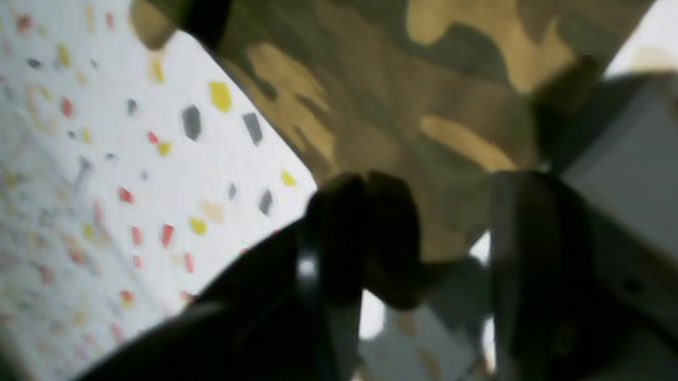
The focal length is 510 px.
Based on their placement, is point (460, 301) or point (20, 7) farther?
point (20, 7)

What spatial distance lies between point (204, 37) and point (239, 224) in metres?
0.071

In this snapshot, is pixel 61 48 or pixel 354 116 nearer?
pixel 354 116

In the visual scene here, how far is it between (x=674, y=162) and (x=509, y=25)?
0.050 meters

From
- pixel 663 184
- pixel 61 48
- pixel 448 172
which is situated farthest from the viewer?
pixel 61 48

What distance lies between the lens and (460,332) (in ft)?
0.463

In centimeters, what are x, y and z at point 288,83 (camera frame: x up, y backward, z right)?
(3.4, -17.6, -1.5)

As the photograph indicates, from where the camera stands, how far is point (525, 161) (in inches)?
4.76

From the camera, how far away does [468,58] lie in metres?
0.129

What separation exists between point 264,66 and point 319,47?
0.027m

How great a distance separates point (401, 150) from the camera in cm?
14.7

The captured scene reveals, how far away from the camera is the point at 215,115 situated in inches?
8.40

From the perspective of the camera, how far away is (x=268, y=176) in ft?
0.644

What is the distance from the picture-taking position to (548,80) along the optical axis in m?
0.115

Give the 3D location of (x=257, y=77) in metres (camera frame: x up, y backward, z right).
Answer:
(0.038, -0.188, -0.026)

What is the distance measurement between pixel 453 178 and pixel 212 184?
122mm

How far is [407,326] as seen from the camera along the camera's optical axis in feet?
0.510

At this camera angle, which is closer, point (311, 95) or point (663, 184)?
point (663, 184)

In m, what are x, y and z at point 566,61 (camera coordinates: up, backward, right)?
(0.029, -0.111, 0.052)

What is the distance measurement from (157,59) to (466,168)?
0.514ft

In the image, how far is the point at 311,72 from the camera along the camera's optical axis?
168mm

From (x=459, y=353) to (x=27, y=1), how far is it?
1.000ft

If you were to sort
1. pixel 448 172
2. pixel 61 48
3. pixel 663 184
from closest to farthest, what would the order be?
pixel 663 184 < pixel 448 172 < pixel 61 48
